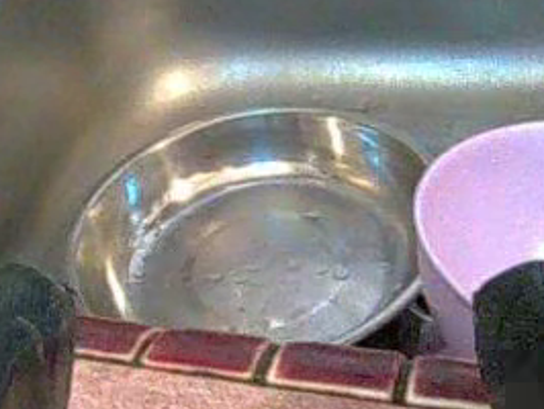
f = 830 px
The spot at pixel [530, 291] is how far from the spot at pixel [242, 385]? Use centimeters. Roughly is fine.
About 4 centimeters.
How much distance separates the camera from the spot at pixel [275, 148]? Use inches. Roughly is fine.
About 15 inches.
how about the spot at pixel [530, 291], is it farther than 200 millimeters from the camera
No.
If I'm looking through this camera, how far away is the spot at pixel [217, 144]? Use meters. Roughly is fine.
About 0.39 meters.
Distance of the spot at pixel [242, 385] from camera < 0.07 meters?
No.
